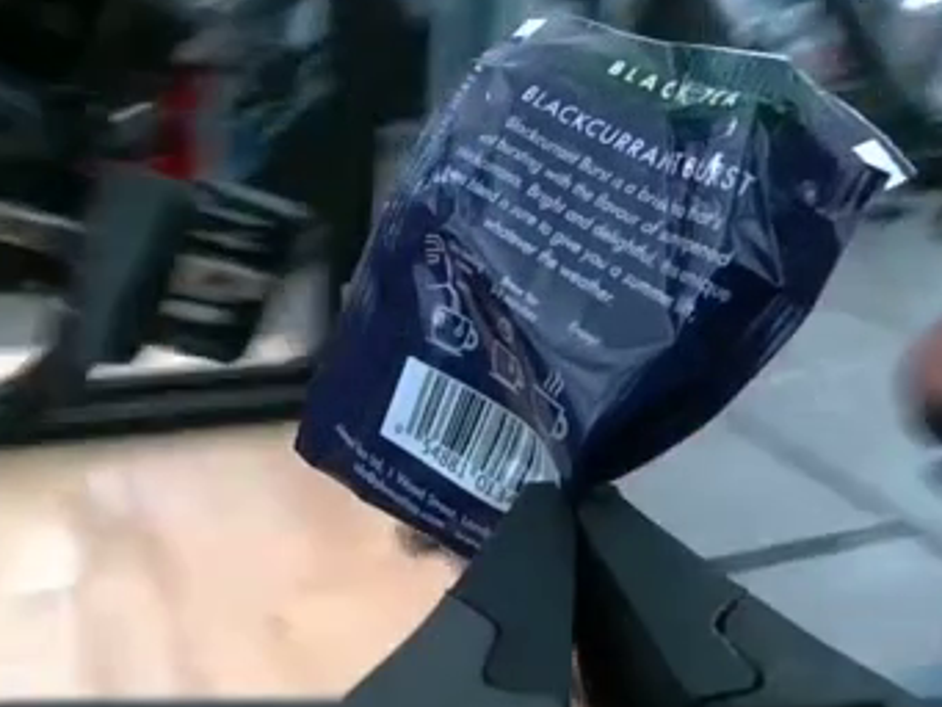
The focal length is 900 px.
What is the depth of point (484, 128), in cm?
11.6
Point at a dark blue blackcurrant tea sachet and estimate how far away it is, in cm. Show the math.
Location: (584, 258)
Edges: (397, 517), (742, 51)
Size in pixels = sqrt((742 - 397)^2 + (517 - 51)^2) = 580 px
True size ≈ 7.2 cm
Distance from the camera = focal length * true size / size in pixels = 900 * 7.2 / 580 = 11.2 cm
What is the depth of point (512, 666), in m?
0.06
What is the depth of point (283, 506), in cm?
54.4
